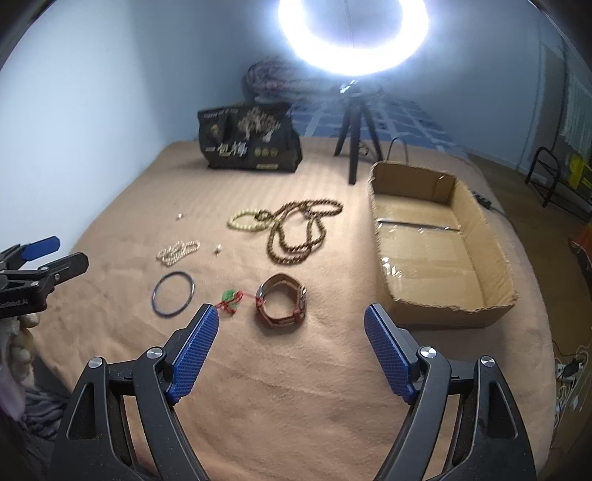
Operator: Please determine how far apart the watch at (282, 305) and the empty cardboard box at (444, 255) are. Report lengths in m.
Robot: 0.231 meters
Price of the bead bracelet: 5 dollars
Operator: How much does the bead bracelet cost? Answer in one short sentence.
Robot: The bead bracelet costs 5 dollars.
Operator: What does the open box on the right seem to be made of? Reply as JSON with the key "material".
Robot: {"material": "cardboard"}
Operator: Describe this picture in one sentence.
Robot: Black gripper arms with blue pads reach over a brown-covered table holding beads, bracelets, a dark bag and an open box, with a bright ring light on a tripod behind.
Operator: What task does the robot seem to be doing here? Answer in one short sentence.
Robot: It seems to be getting ready to pick up pieces of jewellery from the table, perhaps to put them away.
